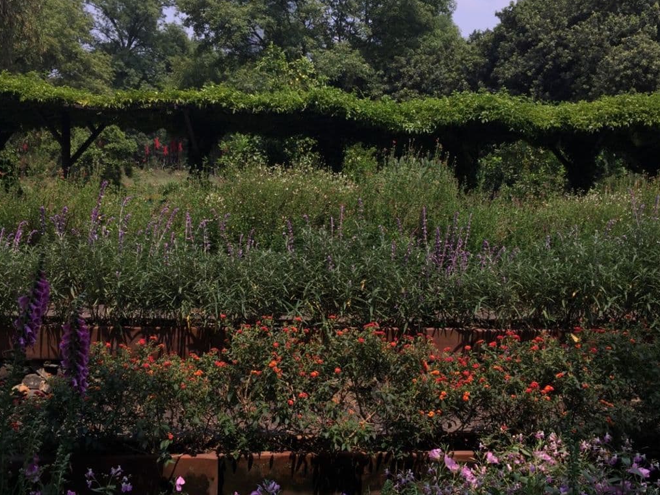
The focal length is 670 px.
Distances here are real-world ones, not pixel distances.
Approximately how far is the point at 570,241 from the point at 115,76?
41036 mm

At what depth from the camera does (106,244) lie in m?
4.87

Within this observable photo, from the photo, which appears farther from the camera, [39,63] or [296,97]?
[39,63]

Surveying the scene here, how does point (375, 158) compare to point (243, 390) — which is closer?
point (243, 390)

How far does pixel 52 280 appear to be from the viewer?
4.51 metres

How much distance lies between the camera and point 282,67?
15.2 m

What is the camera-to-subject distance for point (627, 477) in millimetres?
2502

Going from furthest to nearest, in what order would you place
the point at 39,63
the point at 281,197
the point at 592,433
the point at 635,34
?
1. the point at 39,63
2. the point at 635,34
3. the point at 281,197
4. the point at 592,433

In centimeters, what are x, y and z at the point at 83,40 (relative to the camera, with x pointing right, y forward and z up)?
(-1359, 3709, 1142)

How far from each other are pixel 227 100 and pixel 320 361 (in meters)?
9.47

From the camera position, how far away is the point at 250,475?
307 centimetres

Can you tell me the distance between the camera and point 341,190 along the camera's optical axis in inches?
280

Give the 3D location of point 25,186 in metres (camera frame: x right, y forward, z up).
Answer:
(-4.49, 9.89, 0.91)

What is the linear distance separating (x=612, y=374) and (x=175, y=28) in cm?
4822

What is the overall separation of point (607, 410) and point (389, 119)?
936 cm

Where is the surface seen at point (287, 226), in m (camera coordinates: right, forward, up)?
(-0.40, 6.29, 0.20)

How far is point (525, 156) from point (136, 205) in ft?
33.5

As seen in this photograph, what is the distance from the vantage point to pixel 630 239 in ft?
17.0

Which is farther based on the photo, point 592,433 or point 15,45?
point 15,45

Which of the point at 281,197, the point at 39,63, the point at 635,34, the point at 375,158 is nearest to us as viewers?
the point at 281,197

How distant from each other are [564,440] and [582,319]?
1780mm

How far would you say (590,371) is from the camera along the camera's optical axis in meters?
3.29

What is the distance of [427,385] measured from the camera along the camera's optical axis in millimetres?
3180
